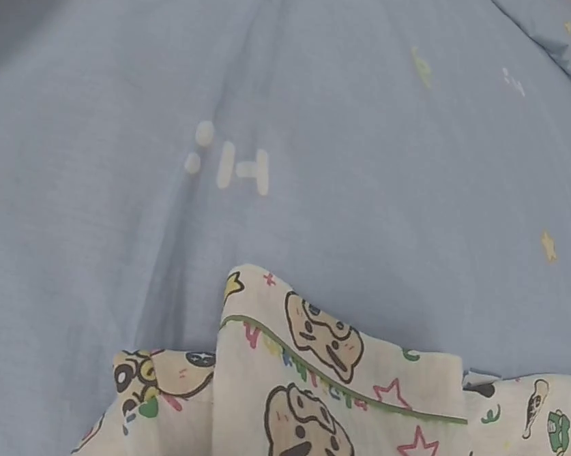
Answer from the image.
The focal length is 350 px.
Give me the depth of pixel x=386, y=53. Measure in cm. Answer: 29.2
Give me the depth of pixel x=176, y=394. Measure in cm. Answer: 11.0
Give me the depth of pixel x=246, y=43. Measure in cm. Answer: 23.0
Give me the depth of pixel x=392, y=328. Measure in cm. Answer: 19.6
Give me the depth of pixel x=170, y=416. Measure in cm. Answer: 10.3
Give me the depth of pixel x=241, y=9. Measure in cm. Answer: 24.0
